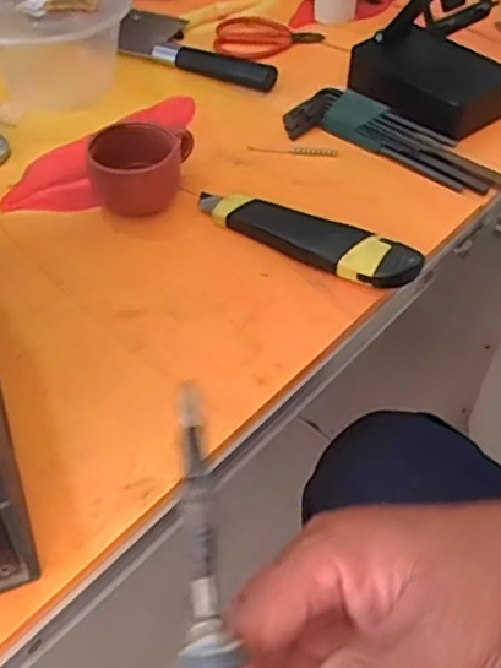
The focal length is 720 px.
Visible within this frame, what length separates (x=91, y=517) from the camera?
1.175 ft

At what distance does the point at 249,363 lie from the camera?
1.401ft

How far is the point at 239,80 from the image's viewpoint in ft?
2.062

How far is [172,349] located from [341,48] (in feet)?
1.298

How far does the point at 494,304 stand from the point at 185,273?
0.786m

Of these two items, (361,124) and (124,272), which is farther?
(361,124)

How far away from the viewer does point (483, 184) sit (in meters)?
0.528

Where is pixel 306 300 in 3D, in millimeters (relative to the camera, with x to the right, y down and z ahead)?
(35, -22, 458)

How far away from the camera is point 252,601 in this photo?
0.816 feet

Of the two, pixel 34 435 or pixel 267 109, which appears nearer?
pixel 34 435

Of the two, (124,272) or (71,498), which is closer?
(71,498)

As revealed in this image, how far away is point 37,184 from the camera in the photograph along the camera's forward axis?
0.526 m

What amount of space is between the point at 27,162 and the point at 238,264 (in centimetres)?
21.1

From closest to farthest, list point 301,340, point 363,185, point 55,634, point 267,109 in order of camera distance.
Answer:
point 55,634
point 301,340
point 363,185
point 267,109

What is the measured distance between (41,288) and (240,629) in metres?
0.284

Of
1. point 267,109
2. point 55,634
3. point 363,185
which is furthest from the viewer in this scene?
point 267,109

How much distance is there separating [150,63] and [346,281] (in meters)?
0.322

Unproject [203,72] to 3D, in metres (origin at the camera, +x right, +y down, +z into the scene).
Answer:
(-0.043, -0.239, 0.638)

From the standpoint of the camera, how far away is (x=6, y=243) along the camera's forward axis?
0.493 m

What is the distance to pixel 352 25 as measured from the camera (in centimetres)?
68.9

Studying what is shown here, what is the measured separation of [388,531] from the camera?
0.865 ft

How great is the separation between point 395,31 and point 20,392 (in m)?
0.420

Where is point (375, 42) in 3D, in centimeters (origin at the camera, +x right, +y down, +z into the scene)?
(10.6, -24.8, 59.9)
